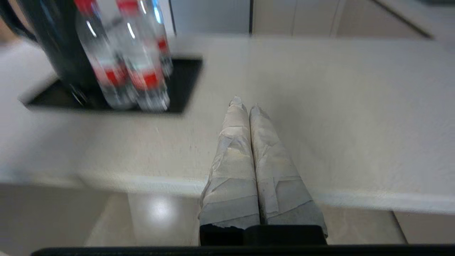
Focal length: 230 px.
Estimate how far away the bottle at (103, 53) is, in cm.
42.6
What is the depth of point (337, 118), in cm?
44.2
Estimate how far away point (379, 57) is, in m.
0.626
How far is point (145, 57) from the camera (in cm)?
40.4
